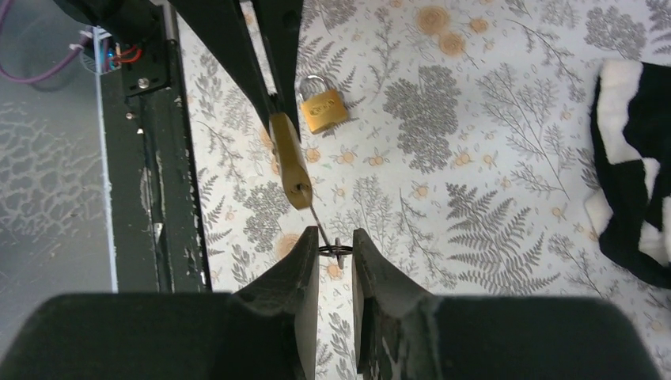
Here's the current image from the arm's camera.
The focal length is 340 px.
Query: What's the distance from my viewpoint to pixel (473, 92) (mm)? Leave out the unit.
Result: 392
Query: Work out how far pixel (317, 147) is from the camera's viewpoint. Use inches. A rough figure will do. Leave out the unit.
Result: 16
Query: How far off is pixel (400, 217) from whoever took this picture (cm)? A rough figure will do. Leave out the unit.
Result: 38
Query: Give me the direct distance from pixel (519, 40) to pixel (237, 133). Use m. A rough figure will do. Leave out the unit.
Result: 0.36
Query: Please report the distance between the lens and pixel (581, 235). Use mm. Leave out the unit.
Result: 348
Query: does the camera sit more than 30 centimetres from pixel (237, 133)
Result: yes
